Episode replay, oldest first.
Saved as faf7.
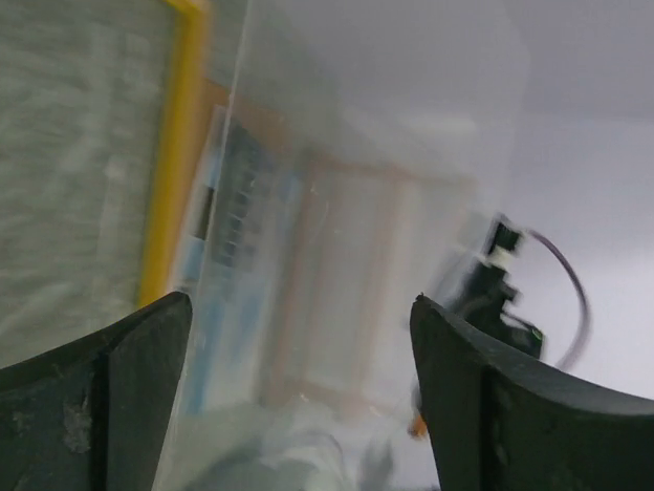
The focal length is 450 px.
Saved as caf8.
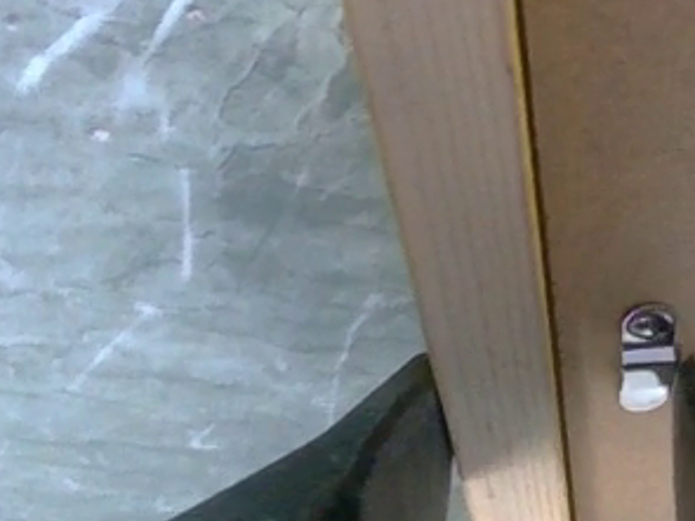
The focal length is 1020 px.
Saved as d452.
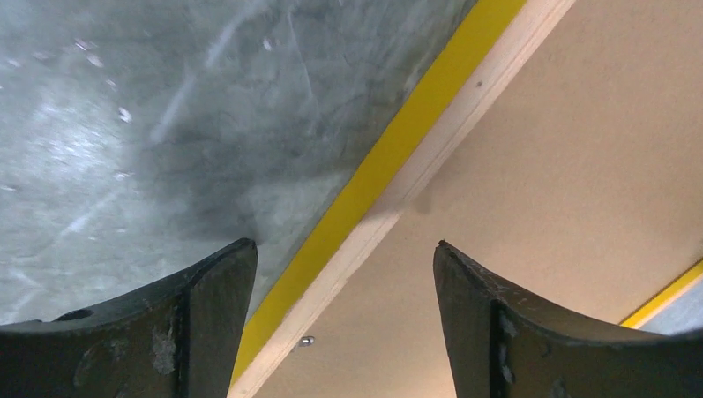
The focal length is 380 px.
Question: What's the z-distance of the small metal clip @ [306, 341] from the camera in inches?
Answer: ~7.5 in

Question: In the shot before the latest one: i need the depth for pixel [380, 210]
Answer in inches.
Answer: ~5.4 in

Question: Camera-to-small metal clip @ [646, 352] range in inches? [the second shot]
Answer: ~5.6 in

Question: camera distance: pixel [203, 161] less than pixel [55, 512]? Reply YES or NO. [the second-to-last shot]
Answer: YES

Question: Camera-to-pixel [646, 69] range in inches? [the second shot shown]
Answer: ~4.4 in

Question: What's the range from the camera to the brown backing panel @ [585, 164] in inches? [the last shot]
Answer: ~7.1 in

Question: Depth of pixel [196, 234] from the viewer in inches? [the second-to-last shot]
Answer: ~5.6 in

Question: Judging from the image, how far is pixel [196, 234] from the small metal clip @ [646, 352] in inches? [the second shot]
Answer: ~2.5 in

